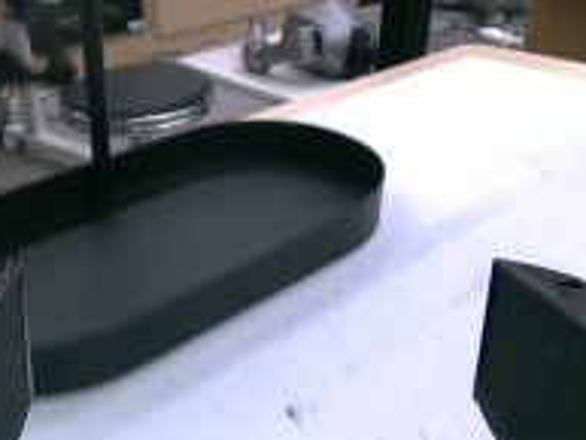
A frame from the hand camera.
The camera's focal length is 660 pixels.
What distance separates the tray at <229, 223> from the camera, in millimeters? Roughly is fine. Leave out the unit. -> 412
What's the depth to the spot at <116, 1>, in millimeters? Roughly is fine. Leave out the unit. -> 2904
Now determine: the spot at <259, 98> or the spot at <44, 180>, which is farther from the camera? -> spot at <259, 98>
